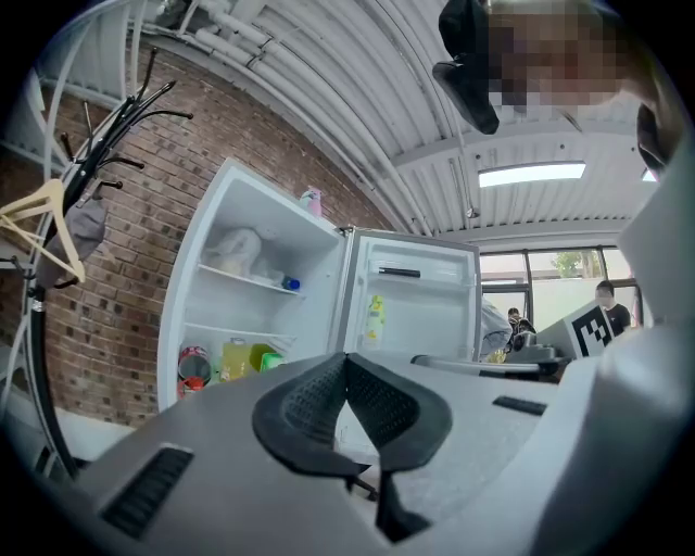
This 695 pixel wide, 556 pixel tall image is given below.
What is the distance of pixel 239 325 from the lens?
2.257 feet

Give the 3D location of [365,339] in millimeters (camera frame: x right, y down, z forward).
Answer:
(52, 178, 449)

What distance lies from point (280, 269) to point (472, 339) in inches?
33.47

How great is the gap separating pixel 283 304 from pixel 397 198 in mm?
1802

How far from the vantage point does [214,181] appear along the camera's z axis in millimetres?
289

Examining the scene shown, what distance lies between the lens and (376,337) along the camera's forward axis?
1.443ft

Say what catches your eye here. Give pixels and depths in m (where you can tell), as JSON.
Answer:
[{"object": "green bottle", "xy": [267, 355], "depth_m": 0.584}, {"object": "red container", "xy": [193, 367]}, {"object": "open door", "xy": [418, 308], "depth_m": 0.481}, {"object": "fridge", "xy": [202, 286], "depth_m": 0.568}, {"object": "yellow bottle", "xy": [235, 357], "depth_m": 0.461}]

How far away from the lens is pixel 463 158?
4.031ft

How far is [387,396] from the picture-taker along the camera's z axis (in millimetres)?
70

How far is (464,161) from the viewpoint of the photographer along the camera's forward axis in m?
1.309

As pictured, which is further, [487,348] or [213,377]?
[487,348]

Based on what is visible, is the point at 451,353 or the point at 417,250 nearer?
the point at 451,353

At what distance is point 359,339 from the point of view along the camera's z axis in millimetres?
459

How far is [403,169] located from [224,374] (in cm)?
210.2

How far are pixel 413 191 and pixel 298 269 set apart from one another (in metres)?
1.929

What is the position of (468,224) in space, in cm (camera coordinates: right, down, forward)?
(211.6, -91.7, 241.2)

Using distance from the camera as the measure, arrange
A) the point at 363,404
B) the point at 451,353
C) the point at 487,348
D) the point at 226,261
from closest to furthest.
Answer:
the point at 363,404 → the point at 451,353 → the point at 226,261 → the point at 487,348

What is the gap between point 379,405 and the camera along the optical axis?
74mm
